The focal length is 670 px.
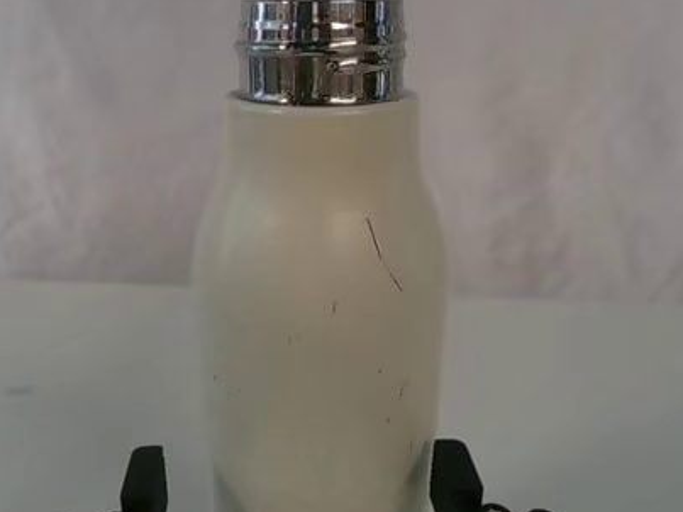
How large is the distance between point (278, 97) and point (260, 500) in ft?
0.324

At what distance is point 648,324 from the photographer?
1.637 feet

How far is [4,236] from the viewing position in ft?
2.000

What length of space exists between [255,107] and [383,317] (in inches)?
2.12

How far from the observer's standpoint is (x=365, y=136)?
0.464ft

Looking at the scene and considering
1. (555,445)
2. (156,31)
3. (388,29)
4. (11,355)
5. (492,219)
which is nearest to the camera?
(388,29)

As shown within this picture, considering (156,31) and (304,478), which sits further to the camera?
(156,31)

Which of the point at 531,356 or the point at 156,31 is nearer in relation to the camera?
the point at 531,356

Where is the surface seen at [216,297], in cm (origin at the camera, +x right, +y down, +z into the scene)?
(-3.0, 1.0, 15.6)

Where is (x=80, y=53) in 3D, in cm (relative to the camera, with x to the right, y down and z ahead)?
(-22.2, -17.3, 54.5)

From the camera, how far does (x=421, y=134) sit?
563mm

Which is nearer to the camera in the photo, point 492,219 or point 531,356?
point 531,356

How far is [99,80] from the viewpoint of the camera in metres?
0.553

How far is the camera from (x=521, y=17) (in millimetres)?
529

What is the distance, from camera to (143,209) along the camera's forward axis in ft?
1.947

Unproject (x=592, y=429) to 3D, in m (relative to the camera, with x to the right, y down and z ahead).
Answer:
(0.136, 0.095, 0.380)

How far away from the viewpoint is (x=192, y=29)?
21.08 inches

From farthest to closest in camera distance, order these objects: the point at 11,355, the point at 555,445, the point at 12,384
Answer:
the point at 11,355
the point at 12,384
the point at 555,445

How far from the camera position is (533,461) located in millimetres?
353

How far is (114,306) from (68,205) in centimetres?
13.6

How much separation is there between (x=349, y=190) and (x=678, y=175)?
50.6 cm

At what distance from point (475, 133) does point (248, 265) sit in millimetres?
446

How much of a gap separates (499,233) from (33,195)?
16.62 inches
